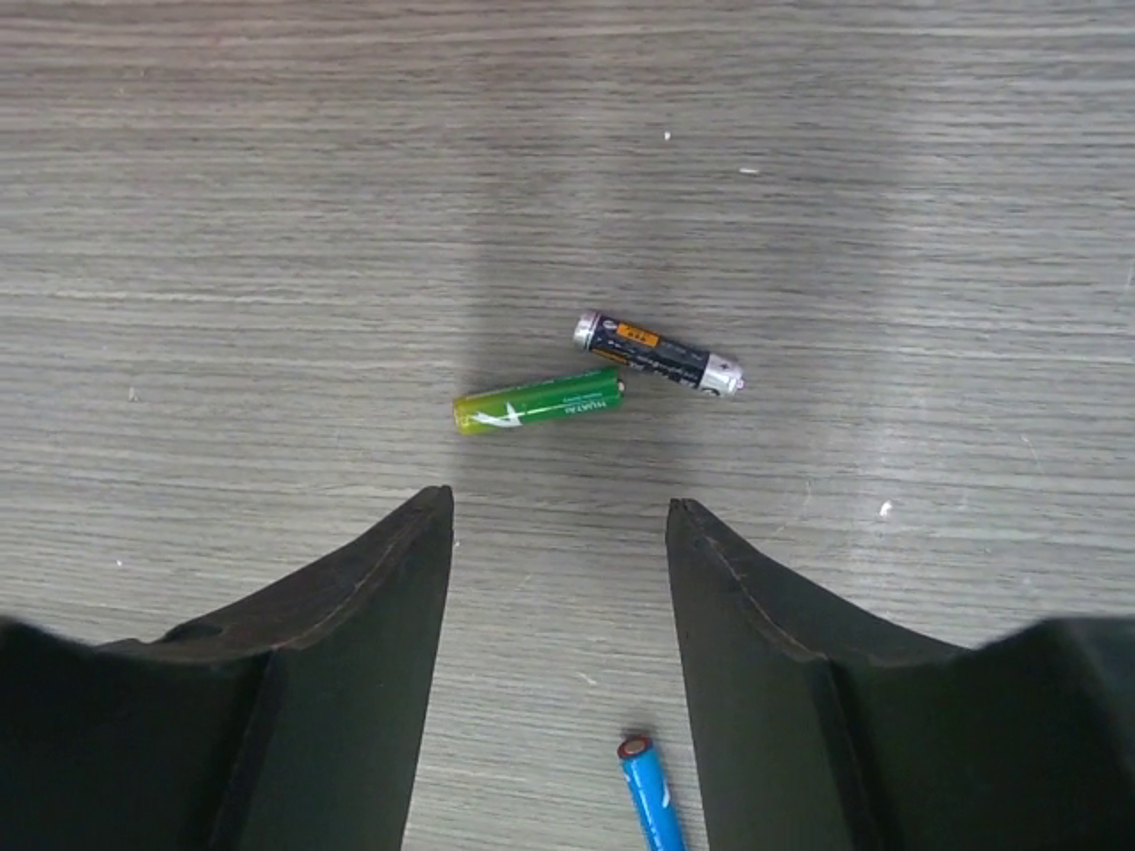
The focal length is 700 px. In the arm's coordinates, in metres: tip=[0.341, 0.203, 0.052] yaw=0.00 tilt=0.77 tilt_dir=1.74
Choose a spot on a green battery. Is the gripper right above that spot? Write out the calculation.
Green battery: pixel (593, 390)
Spot straight below the gripper: (580, 478)
Gap right in the image ≈ 0.004 m
Gap up in the image ≈ 0.024 m
Image right, in the arm's axes = (cos(yaw), sin(yaw)) = (cos(0.00), sin(0.00)) = (1.000, 0.000)
Image up, in the arm's axes = (-sin(yaw), cos(yaw)) = (0.000, 1.000)
Move = gap right × image right + gap up × image up = 0.004 × (1.000, 0.000) + 0.024 × (0.000, 1.000) = (0.004, 0.024) m
New position = tip + move = (0.341, 0.203) + (0.004, 0.024) = (0.345, 0.227) m
Distance to move = √(0.004² + 0.024²) = 0.024 m
Lined up (within 0.02 m)? 0.024 ≥ 0.02, so no
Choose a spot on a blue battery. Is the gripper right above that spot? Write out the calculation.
Blue battery: pixel (641, 761)
Spot straight below the gripper: (580, 478)
Gap right in the image ≈ 0.018 m
Gap up in the image ≈ -0.074 m
Image right, in the arm's axes = (cos(yaw), sin(yaw)) = (cos(0.00), sin(0.00)) = (1.000, 0.000)
Image up, in the arm's axes = (-sin(yaw), cos(yaw)) = (0.000, 1.000)
Move = gap right × image right + gap up × image up = 0.018 × (1.000, 0.000) + (-0.074) × (0.000, 1.000) = (0.018, -0.074) m
New position = tip + move = (0.341, 0.203) + (0.018, -0.074) = (0.359, 0.129) m
Distance to move = √(0.018² + (-0.074)²) = 0.076 m
Lined up (within 0.02 m)? 0.076 ≥ 0.02, so no
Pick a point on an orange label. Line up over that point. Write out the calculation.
Orange label: pixel (628, 332)
Spot straight below the gripper: (580, 478)
Gap right in the image ≈ 0.013 m
Gap up in the image ≈ 0.038 m
Image right, in the arm's axes = (cos(yaw), sin(yaw)) = (cos(0.00), sin(0.00)) = (1.000, 0.000)
Image up, in the arm's axes = (-sin(yaw), cos(yaw)) = (0.000, 1.000)
Move = gap right × image right + gap up × image up = 0.013 × (1.000, 0.000) + 0.038 × (0.000, 1.000) = (0.013, 0.038) m
New position = tip + move = (0.341, 0.203) + (0.013, 0.038) = (0.354, 0.241) m
Distance to move = √(0.013² + 0.038²) = 0.040 m
Lined up to begin with (within 0.02 m)? 0.040 ≥ 0.02, so no
